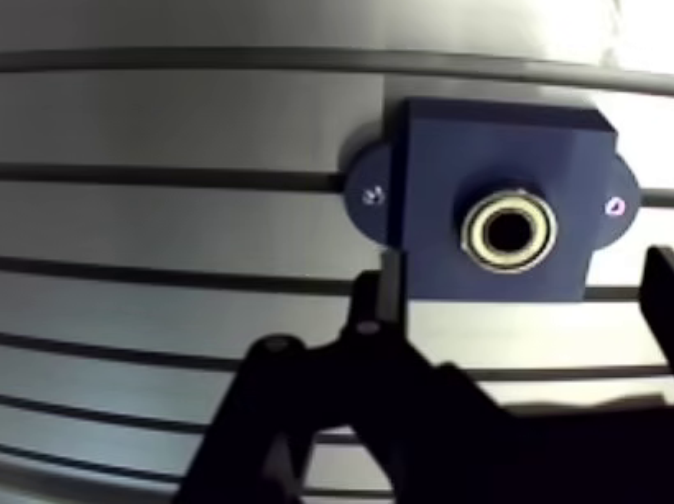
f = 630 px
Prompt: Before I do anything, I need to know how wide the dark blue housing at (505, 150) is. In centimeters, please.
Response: I'd put it at 7.7 cm.

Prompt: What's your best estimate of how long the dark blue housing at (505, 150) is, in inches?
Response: It's 4.7 in long.

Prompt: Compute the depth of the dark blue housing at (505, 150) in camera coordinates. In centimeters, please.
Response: Somewhere near 21.8 cm.

